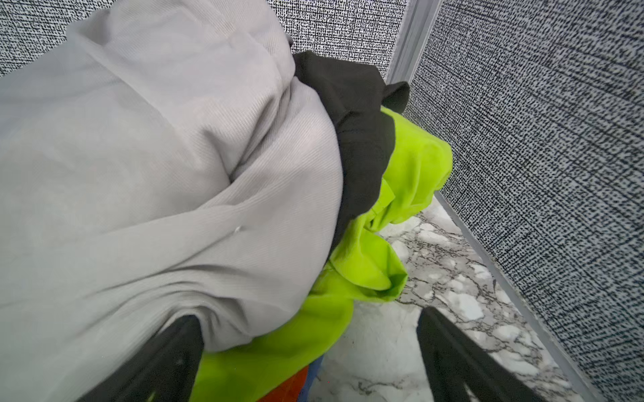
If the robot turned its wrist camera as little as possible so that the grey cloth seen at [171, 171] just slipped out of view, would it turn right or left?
right
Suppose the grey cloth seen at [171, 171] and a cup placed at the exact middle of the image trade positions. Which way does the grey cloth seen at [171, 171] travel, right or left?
right
